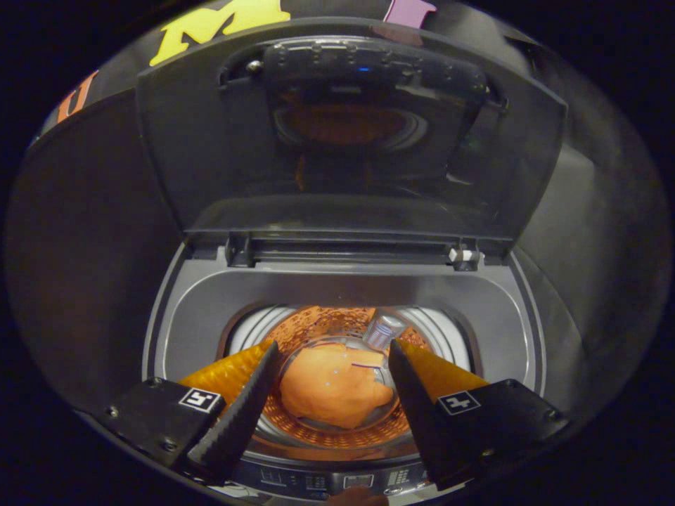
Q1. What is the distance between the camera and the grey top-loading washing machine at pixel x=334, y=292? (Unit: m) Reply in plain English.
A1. The grey top-loading washing machine at pixel x=334, y=292 lies at roughly 0.202 metres from the camera.

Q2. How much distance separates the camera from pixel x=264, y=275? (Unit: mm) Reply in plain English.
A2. The distance between the lens and pixel x=264, y=275 is 185 millimetres.

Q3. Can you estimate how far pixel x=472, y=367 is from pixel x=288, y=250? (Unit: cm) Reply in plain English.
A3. In the real scene, pixel x=288, y=250 and pixel x=472, y=367 are separated by 23.4 centimetres, point to point.

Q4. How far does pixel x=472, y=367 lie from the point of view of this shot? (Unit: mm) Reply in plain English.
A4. Pixel x=472, y=367 lies at roughly 179 millimetres from the camera.

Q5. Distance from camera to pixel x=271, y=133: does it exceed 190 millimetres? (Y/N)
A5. N

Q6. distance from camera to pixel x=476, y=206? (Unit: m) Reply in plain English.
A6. The camera sees pixel x=476, y=206 at a depth of 0.162 metres.

